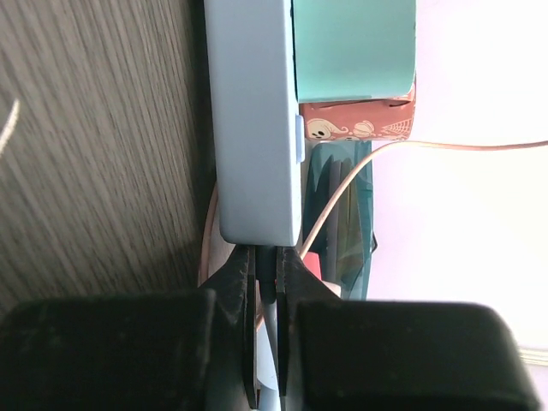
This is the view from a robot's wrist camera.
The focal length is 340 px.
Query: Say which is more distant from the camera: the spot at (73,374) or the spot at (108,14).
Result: The spot at (108,14).
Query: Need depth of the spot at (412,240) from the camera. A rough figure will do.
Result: 76 cm.
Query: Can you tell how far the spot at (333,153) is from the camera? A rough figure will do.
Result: 49 cm.
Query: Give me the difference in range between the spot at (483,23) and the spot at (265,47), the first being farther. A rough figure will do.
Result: 42 cm.
